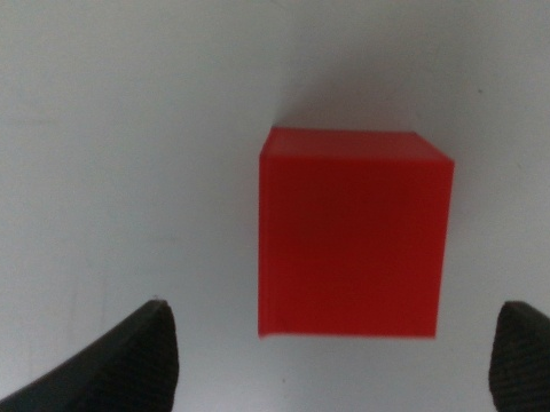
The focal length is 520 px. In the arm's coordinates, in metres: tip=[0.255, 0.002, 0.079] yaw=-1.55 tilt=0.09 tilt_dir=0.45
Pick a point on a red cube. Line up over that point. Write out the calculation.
Red cube: pixel (353, 234)
Going straight down, the gripper lands at: (334, 295)
Offset right in the picture ~ 0.004 m
Offset up in the picture ~ 0.018 m
Picture right, in the arm's axes = (cos(yaw), sin(yaw)) = (cos(-1.55), sin(-1.55)) = (0.021, -1.000)
Picture up, in the arm's axes = (-sin(yaw), cos(yaw)) = (1.000, 0.021)
Move = offset right * picture right + offset up * picture up = 0.004 * (0.021, -1.000) + 0.018 * (1.000, 0.021) = (0.018, -0.004) m
Target = tip + move = (0.255, 0.002) + (0.018, -0.004) = (0.273, -0.002) m
Distance to move = sqrt(0.018**2 + (-0.004)**2) = 0.018 m
Lined up before the move (within 0.02 m)? 0.018 < 0.02, so yes
